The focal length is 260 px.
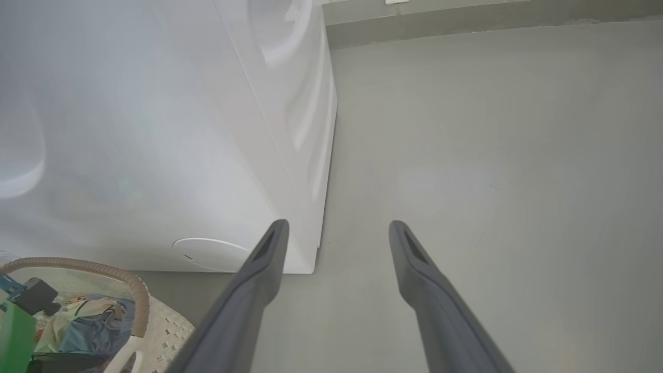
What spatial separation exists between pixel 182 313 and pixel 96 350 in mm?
102

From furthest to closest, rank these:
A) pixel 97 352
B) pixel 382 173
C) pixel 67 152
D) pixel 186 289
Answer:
pixel 382 173 > pixel 186 289 > pixel 97 352 > pixel 67 152

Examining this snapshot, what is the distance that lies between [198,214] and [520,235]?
434 mm

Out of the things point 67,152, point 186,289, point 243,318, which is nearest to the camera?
point 243,318

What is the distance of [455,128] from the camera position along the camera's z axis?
1.736ft

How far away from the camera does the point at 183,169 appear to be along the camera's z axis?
0.648ft

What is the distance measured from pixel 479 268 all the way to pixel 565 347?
124 millimetres

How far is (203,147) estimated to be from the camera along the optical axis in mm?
179

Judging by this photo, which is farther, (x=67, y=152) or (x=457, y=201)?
(x=457, y=201)

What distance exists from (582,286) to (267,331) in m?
0.421

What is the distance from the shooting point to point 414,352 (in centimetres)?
30.2

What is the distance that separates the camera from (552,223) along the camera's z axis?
374mm

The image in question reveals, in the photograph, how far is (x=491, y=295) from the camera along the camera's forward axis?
0.327m

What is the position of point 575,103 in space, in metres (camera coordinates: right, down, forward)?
(0.535, -0.231, 0.526)

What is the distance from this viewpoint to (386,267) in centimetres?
37.0

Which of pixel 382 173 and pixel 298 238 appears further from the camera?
pixel 382 173

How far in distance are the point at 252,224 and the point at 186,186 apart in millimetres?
71

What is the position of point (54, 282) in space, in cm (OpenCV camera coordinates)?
(-36.0, 9.5, 31.2)

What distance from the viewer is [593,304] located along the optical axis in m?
0.302

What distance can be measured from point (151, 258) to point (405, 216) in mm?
385

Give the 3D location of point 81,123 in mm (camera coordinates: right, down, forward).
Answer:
(-167, -58, 162)

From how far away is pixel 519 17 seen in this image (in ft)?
2.296
